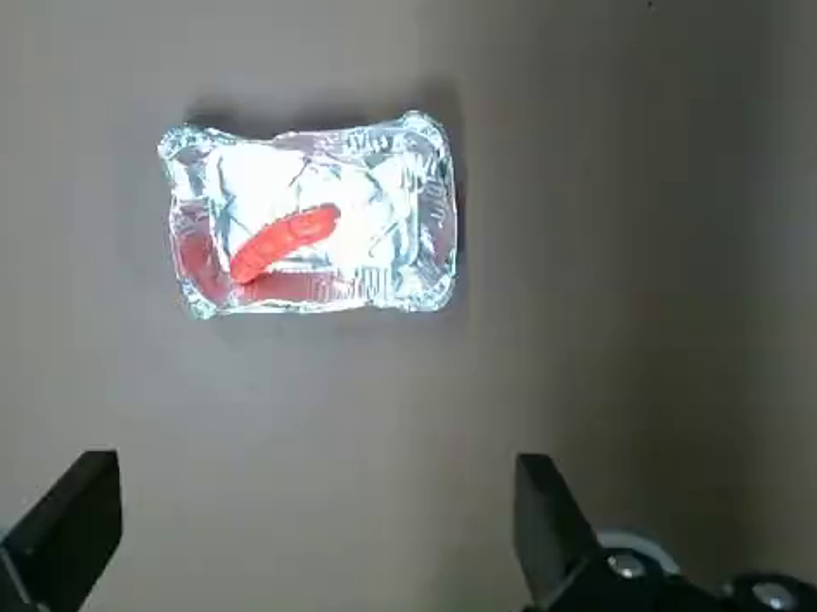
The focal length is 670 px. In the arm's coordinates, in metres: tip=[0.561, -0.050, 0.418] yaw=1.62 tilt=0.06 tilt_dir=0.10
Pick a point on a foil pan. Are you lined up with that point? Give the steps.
Foil pan: at (383, 215)
Spot straight below the gripper: (354, 217)
Offset right in the image ≈ 0.024 m
Offset up in the image ≈ 0.002 m
Image right, in the arm's axes = (cos(yaw), sin(yaw)) = (cos(1.62), sin(1.62)) = (-0.049, 0.999)
Image up, in the arm's axes = (-sin(yaw), cos(yaw)) = (-0.999, -0.049)
Move = offset right * image right + offset up * image up = 0.024 * (-0.049, 0.999) + 0.002 * (-0.999, -0.049) = (-0.003, 0.024) m
New position = tip + move = (0.561, -0.050) + (-0.003, 0.024) = (0.558, -0.026) m
Distance to move = sqrt((-0.003)^2 + 0.024^2) = 0.024 m
Lined up (within 0.02 m)? 0.024 >= 0.02, so no
